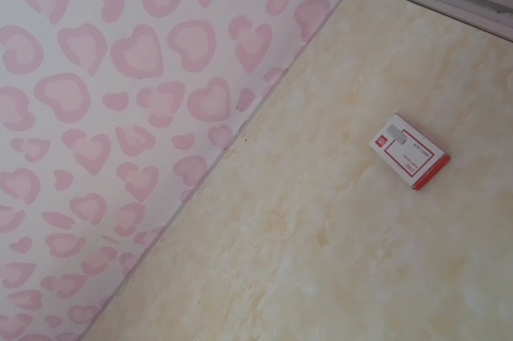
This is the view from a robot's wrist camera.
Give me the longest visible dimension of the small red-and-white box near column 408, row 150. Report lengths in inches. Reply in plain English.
Estimated 2.7 inches.
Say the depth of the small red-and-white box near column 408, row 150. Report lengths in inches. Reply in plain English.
I'd estimate 14.2 inches.
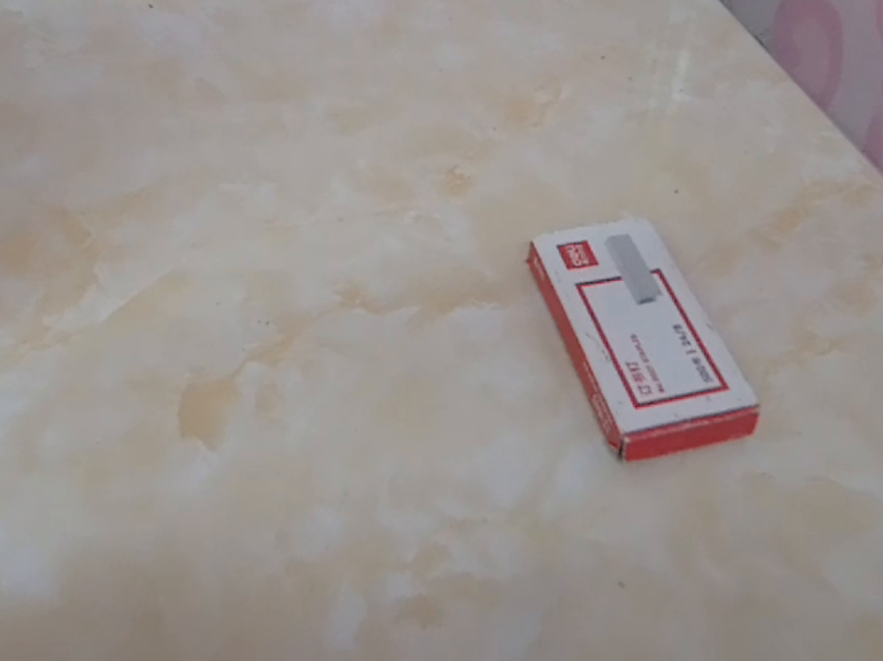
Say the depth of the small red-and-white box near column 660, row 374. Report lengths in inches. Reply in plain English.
I'd estimate 9.4 inches.
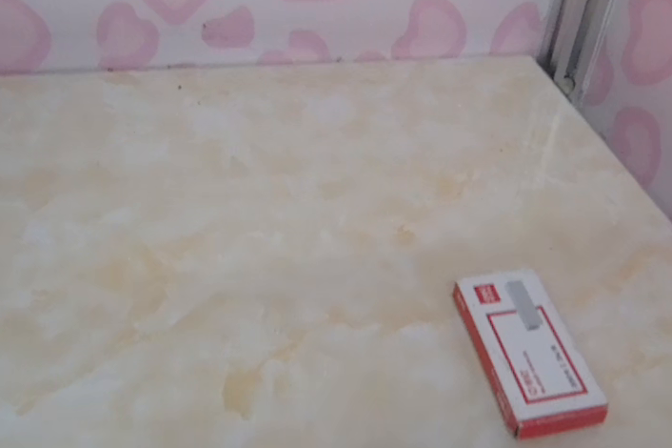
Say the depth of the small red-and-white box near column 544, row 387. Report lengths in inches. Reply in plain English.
I'd estimate 9.9 inches.
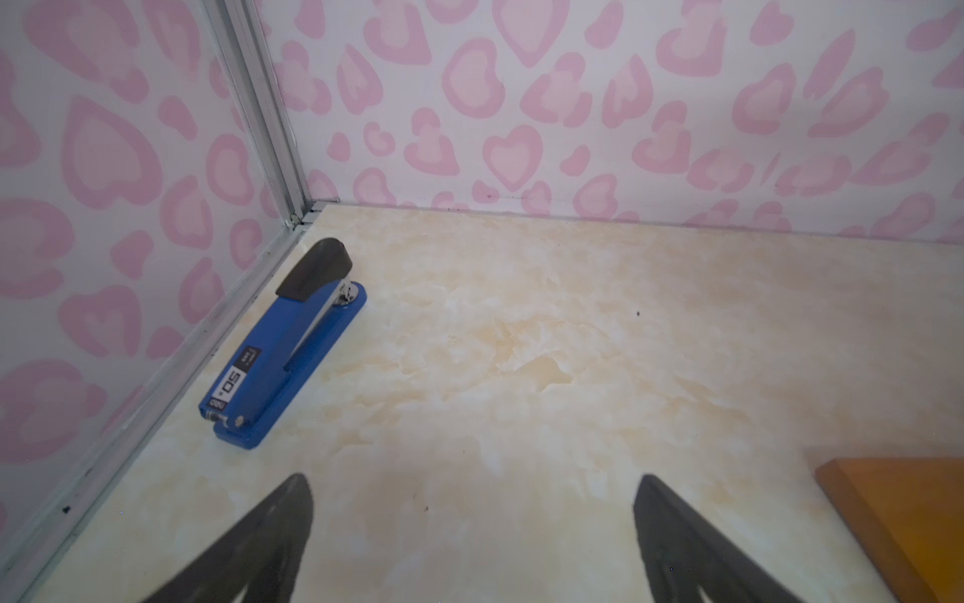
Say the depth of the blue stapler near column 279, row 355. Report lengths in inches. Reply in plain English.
I'd estimate 9.2 inches.
